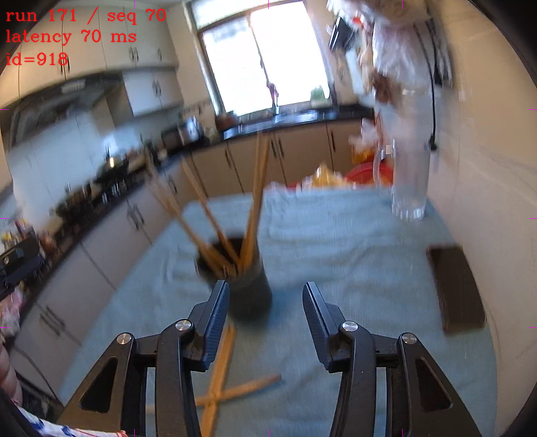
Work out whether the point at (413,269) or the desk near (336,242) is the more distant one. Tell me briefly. Farther: the desk near (336,242)
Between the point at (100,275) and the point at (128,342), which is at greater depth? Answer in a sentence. I'd go with the point at (100,275).
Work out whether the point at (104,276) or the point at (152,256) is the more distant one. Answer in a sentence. The point at (104,276) is deeper.
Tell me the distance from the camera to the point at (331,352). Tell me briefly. Approximately 0.066 m.
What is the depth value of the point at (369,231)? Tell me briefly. Depth: 0.354 m.
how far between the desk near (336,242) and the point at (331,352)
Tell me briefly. Best guess: 0.308 m.
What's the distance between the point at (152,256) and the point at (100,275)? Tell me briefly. 0.668 m or so.
